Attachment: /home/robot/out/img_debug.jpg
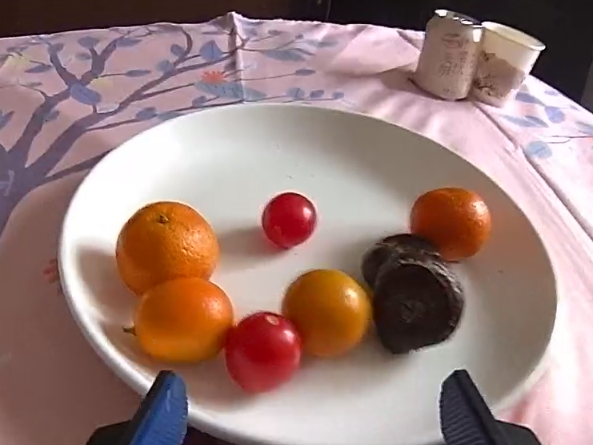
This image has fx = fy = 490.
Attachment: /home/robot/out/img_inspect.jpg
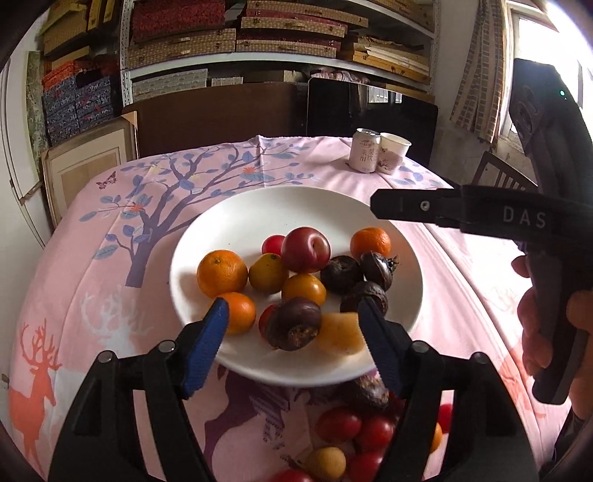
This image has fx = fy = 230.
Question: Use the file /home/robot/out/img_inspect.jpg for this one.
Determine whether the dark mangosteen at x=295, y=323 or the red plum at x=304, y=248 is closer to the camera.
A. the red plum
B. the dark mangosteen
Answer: B. the dark mangosteen

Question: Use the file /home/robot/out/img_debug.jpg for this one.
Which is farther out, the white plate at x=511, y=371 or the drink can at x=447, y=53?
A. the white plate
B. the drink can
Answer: B. the drink can

